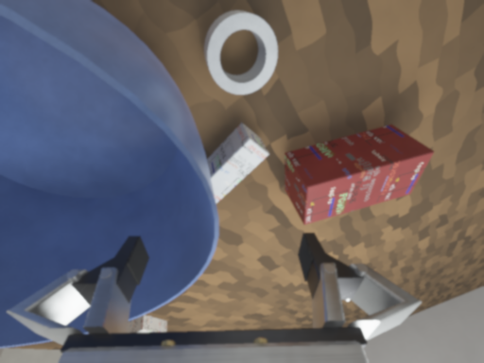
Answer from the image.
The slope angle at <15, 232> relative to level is 82°.
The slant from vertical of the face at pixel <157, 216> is 9°.
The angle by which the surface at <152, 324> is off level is 90°.
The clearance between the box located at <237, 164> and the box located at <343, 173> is 3.5 cm.
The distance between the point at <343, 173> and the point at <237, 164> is 9.6 cm.
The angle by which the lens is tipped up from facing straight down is 43°.
